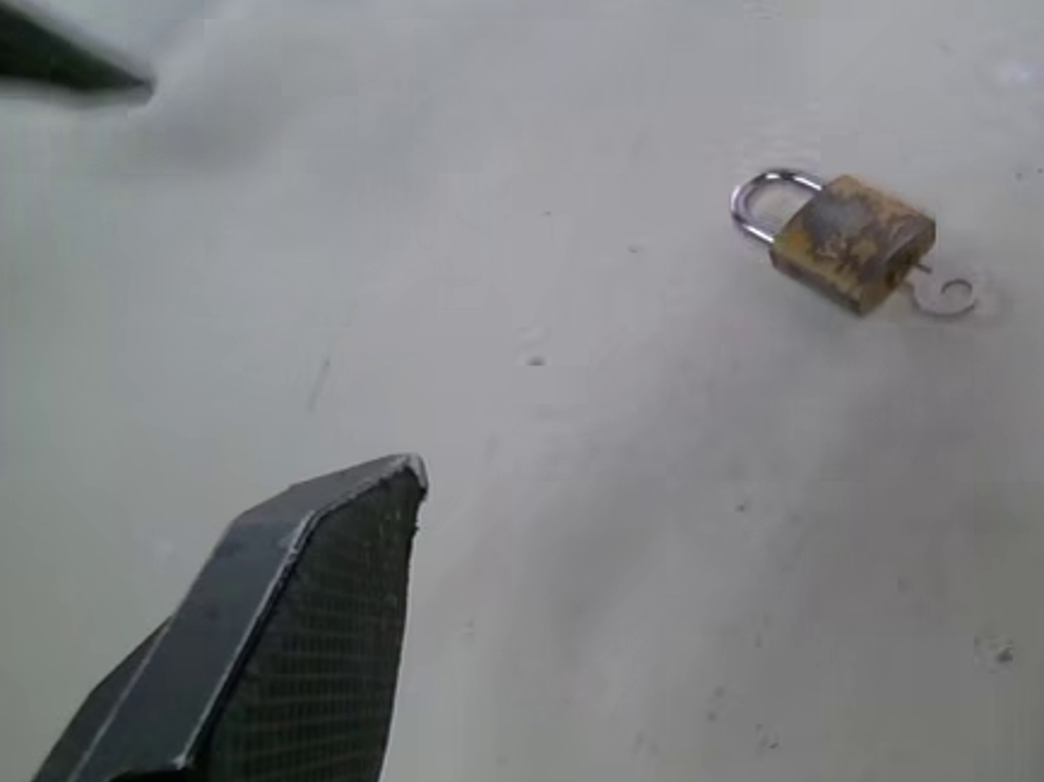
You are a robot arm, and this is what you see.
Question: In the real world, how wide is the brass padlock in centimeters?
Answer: Approximately 2 cm.

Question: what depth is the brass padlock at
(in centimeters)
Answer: Approximately 16 cm.

